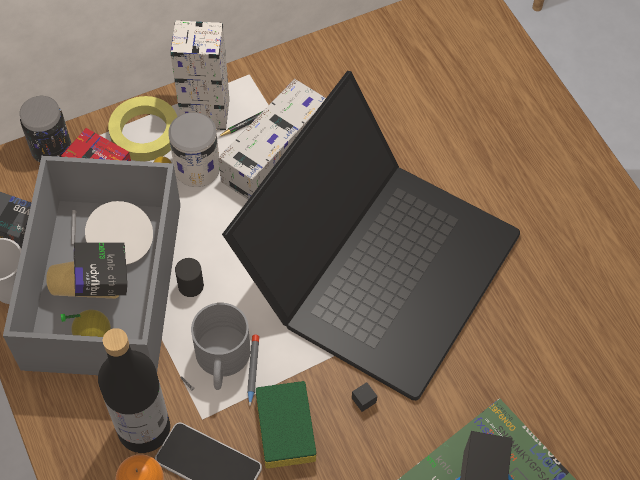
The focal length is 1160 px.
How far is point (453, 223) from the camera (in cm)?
183.2
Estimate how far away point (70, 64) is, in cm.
209.6
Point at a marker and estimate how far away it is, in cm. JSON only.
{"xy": [253, 367], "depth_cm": 170.7}
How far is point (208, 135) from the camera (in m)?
1.791
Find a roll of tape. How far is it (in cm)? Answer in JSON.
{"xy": [136, 110], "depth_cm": 193.0}
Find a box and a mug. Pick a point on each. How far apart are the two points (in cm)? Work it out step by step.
Box: at (201, 70), depth ≈ 179.4 cm
Mug: at (220, 337), depth ≈ 173.8 cm
Offset across the image ≈ 40.9 cm
Depth offset = 179.4 - 173.8 = 5.6 cm
Distance = sqrt(offset across the image^2 + depth offset^2) = sqrt(40.9^2 + 5.6^2) = 41.3 cm
